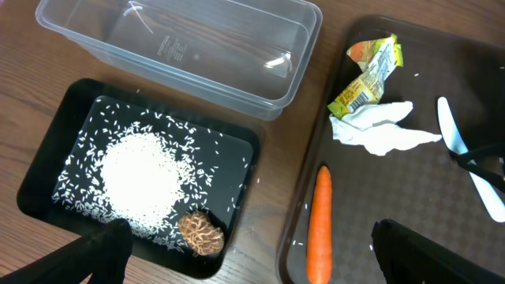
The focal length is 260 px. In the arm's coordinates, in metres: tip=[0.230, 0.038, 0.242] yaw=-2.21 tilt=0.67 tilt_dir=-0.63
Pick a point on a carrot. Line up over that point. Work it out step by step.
Carrot: at (319, 260)
Spot straight below the gripper: (255, 207)
Gap right in the image ≈ 0.076 m
Gap up in the image ≈ -0.060 m
Image right, in the arm's axes = (cos(yaw), sin(yaw)) = (cos(-2.21), sin(-2.21)) = (-0.597, -0.803)
Image up, in the arm's axes = (-sin(yaw), cos(yaw)) = (0.803, -0.597)
Move = gap right × image right + gap up × image up = 0.076 × (-0.597, -0.803) + (-0.060) × (0.803, -0.597) = (-0.094, -0.025) m
New position = tip + move = (0.230, 0.038) + (-0.094, -0.025) = (0.136, 0.013) m
Length of the move = √((-0.094)² + (-0.025)²) = 0.097 m
Already lined up (within 0.02 m)? 0.097 ≥ 0.02, so no
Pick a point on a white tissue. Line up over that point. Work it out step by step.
White tissue: at (367, 128)
Spot straight below the gripper: (255, 207)
Gap right in the image ≈ 0.142 m
Gap up in the image ≈ 0.098 m
Image right, in the arm's axes = (cos(yaw), sin(yaw)) = (cos(-2.21), sin(-2.21)) = (-0.597, -0.803)
Image up, in the arm's axes = (-sin(yaw), cos(yaw)) = (0.803, -0.597)
Move = gap right × image right + gap up × image up = 0.142 × (-0.597, -0.803) + 0.098 × (0.803, -0.597) = (-0.006, -0.173) m
New position = tip + move = (0.230, 0.038) + (-0.006, -0.173) = (0.224, -0.135) m
Length of the move = √((-0.006)² + (-0.173)²) = 0.173 m
Already lined up (within 0.02 m)? 0.173 ≥ 0.02, so no
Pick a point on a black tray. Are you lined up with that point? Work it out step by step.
Black tray: at (200, 267)
Spot straight below the gripper: (255, 207)
Gap right in the image ≈ -0.068 m
Gap up in the image ≈ -0.074 m
Image right, in the arm's axes = (cos(yaw), sin(yaw)) = (cos(-2.21), sin(-2.21)) = (-0.597, -0.803)
Image up, in the arm's axes = (-sin(yaw), cos(yaw)) = (0.803, -0.597)
Move = gap right × image right + gap up × image up = -0.068 × (-0.597, -0.803) + (-0.074) × (0.803, -0.597) = (-0.019, 0.099) m
New position = tip + move = (0.230, 0.038) + (-0.019, 0.099) = (0.211, 0.137) m
Length of the move = √((-0.019)² + 0.099²) = 0.101 m
Lined up (within 0.02 m)? 0.101 ≥ 0.02, so no
